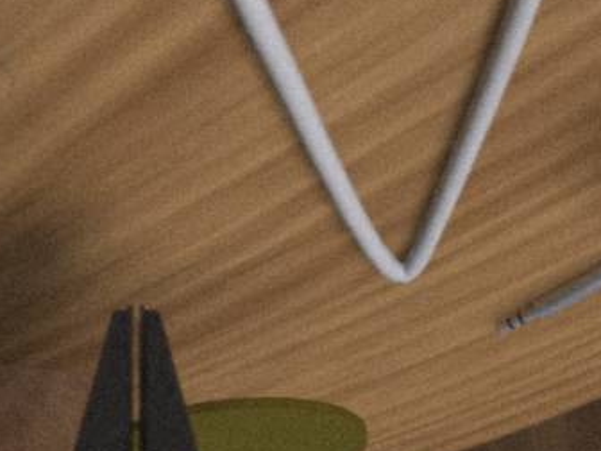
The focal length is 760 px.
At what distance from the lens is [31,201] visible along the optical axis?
150 millimetres

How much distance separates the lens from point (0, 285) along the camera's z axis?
17.4cm

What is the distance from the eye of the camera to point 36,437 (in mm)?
199

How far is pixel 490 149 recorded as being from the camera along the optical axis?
15.7cm

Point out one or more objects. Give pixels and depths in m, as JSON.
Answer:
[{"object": "plug", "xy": [576, 289], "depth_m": 0.204}, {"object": "coaster", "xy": [269, 441], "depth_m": 0.268}, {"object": "block", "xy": [0, 450], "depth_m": 0.192}]

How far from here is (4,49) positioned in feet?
0.383

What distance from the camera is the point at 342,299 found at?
0.198 metres

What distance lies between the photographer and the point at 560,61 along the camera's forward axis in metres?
0.139
